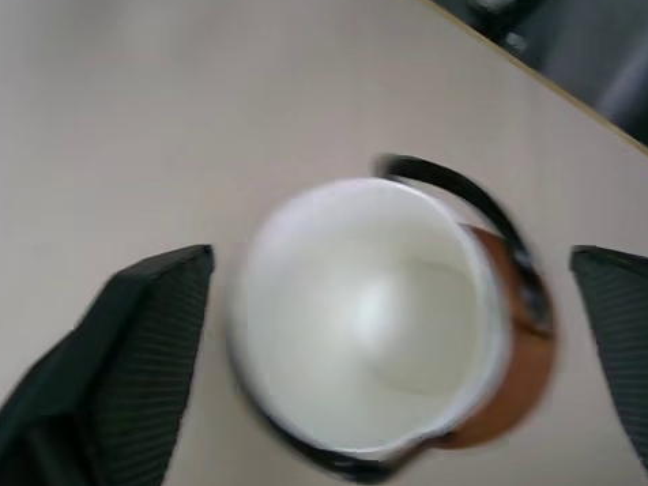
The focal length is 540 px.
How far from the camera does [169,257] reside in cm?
9.3

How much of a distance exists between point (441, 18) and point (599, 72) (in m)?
0.154

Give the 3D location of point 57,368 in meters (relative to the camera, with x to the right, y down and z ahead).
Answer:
(-0.031, 0.015, 0.064)

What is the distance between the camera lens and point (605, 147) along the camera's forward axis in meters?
0.251

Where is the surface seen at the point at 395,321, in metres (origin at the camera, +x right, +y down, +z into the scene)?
(0.031, 0.035, 0.236)

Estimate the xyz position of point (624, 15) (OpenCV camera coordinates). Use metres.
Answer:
(0.198, -0.150, 0.339)

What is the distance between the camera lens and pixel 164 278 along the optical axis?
0.260ft

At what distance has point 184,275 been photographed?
0.088 metres

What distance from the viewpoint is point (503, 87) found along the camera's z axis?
0.274 m

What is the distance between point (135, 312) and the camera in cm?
7.0

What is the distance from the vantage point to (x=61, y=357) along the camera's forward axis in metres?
0.065

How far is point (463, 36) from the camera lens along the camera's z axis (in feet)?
0.944

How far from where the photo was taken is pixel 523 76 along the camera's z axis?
10.74 inches

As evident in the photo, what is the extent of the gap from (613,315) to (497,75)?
21.6 cm
